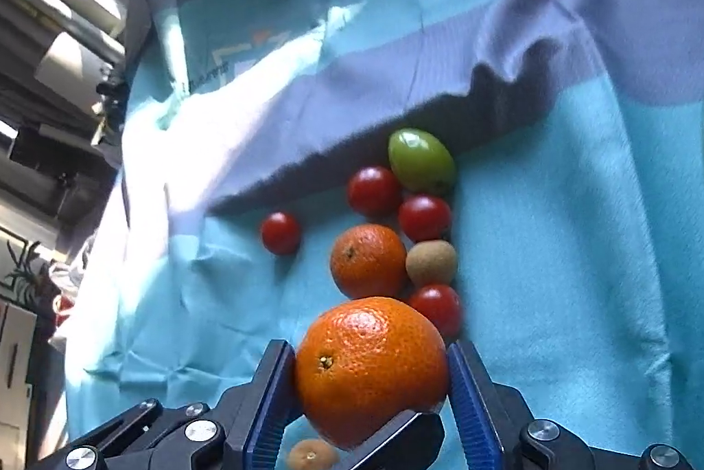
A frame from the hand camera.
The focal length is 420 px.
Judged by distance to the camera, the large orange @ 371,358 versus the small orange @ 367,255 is closer.
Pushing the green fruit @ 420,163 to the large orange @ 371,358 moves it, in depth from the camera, closer
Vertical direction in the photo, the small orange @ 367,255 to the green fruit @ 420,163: up.
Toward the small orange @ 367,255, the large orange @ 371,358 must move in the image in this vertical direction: up.
